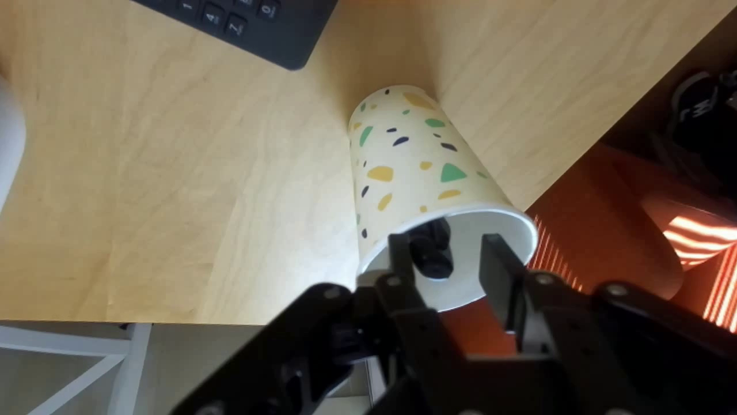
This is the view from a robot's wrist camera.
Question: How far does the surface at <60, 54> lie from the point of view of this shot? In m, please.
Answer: 0.195

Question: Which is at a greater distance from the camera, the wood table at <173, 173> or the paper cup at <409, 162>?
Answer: wood table

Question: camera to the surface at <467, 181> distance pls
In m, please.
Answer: 0.181

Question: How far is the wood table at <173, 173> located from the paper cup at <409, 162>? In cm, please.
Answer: 15.3

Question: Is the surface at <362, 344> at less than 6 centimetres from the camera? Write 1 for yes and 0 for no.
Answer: 0

